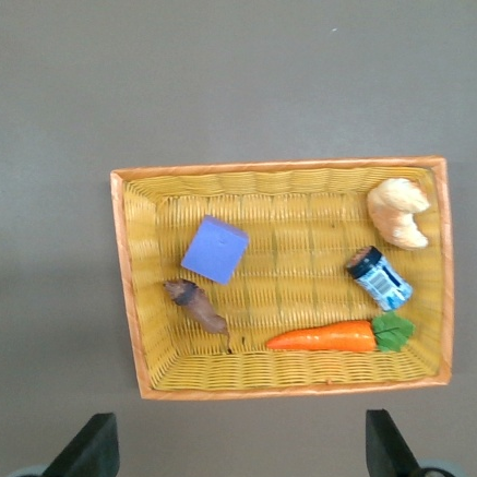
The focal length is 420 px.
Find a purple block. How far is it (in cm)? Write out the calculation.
Location: (216, 250)
Edge pixels: (203, 276), (229, 225)
Size in pixels = √((229 − 203)² + (276 − 225)²) = 57 px
Physical size ≈ 6.7 cm
Distance from the camera = focal length × physical size / size in pixels = 420 × 6.7 / 57 = 49.4 cm
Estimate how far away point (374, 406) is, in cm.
59.8
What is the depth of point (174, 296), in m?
0.494
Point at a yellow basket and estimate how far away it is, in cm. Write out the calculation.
Location: (301, 210)
Edge pixels: (123, 286), (451, 271)
Size in pixels = √((451 − 123)² + (286 − 271)²) = 328 px
Physical size ≈ 39.3 cm
Distance from the camera = focal length × physical size / size in pixels = 420 × 39.3 / 328 = 50.3 cm
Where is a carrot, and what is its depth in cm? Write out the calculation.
Location: (352, 335)
Edge pixels: (276, 336), (374, 336)
Size in pixels = 374 − 276 = 98 px
Physical size ≈ 12.8 cm
Distance from the camera = focal length × physical size / size in pixels = 420 × 12.8 / 98 = 54.9 cm
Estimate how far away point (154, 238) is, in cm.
54.0
